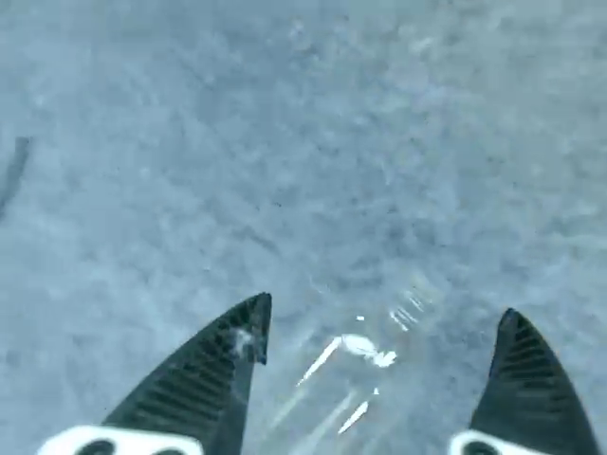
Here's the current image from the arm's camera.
Prompt: Let me know the depth of the spot at (92, 89). [metres]
Response: Around 0.179 metres

Prompt: Taking 0.44 metres as the threshold, is the spot at (113, 249) beyond it from the camera? Write 1 for yes and 0 for no.
Response: 0

Prompt: depth from camera for the spot at (460, 322)
[metres]
Response: Around 0.138 metres

Prompt: Give the depth of the spot at (569, 280) relative to the camera. [metres]
Response: Around 0.127 metres

